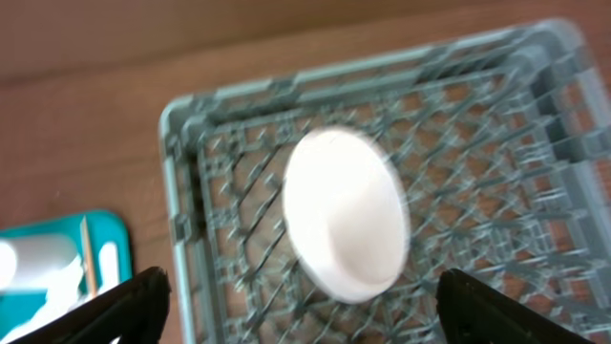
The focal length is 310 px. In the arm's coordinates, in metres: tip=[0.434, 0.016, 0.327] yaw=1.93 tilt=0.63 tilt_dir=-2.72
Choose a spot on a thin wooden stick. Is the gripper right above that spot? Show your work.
Thin wooden stick: at (90, 267)
Spot straight below the gripper: (313, 245)
Gap right in the image: about -0.302 m
Gap up in the image: about -0.033 m
Image right, in the arm's axes = (cos(yaw), sin(yaw)) = (cos(1.93), sin(1.93)) = (-0.352, 0.936)
Image up, in the arm's axes = (-sin(yaw), cos(yaw)) = (-0.936, -0.352)
Move = gap right * image right + gap up * image up = -0.302 * (-0.352, 0.936) + (-0.033) * (-0.936, -0.352) = (0.137, -0.271) m
Goal = tip + move = (0.434, 0.016) + (0.137, -0.271) = (0.571, -0.255) m
Distance to move = sqrt(0.137^2 + (-0.271)^2) = 0.304 m
Lined up (within 0.02 m)? 0.304 >= 0.02, so no
